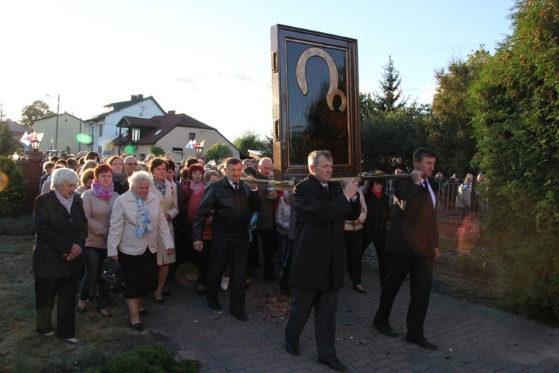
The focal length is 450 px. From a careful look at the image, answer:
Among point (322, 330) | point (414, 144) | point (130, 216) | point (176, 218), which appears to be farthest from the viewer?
point (414, 144)

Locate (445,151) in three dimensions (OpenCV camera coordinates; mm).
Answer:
(8684, -1854, 23750)

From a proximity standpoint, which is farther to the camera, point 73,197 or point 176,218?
point 176,218

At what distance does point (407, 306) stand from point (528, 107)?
304 centimetres

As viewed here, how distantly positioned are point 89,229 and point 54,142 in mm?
70110

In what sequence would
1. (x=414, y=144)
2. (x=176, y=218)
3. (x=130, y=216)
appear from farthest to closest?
1. (x=414, y=144)
2. (x=176, y=218)
3. (x=130, y=216)

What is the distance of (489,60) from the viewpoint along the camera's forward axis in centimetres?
629

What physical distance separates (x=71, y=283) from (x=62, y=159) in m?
6.28

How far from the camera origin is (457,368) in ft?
14.6

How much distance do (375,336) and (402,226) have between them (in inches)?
52.2

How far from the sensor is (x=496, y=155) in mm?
5855

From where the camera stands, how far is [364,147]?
28734 mm

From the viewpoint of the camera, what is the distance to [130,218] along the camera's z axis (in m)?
5.27

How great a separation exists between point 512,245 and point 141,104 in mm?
60281

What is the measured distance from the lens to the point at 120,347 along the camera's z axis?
4.66 metres

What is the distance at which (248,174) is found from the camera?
6492 millimetres

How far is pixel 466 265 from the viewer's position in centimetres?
812

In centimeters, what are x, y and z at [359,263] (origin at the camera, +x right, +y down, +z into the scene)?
(125, 120, 708)

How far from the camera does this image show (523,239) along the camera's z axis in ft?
18.7

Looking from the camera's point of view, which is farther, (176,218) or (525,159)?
(176,218)

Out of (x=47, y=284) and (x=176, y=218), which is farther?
(x=176, y=218)

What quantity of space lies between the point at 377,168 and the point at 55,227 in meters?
25.0

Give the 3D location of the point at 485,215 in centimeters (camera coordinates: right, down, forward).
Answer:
(286, 41, 630)
